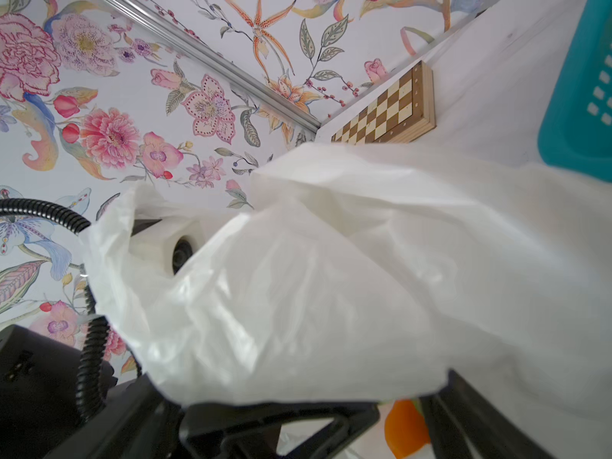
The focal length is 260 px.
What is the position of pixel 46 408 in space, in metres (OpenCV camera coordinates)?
(-0.134, 0.087, 0.132)

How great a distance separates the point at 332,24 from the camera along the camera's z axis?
523 mm

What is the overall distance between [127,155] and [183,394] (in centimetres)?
68.0

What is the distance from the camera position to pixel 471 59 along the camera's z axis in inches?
14.91

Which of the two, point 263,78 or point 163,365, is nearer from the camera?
point 163,365

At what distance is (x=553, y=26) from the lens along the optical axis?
0.296 metres

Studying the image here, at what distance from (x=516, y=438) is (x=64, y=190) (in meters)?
0.749

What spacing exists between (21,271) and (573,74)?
836mm

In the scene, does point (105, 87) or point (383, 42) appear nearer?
point (383, 42)

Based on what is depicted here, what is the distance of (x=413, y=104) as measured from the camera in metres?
0.409

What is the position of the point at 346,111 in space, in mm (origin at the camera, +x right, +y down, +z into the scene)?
(105, -289, 661)

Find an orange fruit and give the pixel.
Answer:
(404,433)

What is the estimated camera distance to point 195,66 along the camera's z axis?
671 millimetres

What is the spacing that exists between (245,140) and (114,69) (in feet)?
1.110

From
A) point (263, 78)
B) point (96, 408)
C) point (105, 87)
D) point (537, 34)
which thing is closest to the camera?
point (96, 408)

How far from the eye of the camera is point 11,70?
1.608ft

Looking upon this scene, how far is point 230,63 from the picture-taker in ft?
2.264

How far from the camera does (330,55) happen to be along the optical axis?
1.943 feet
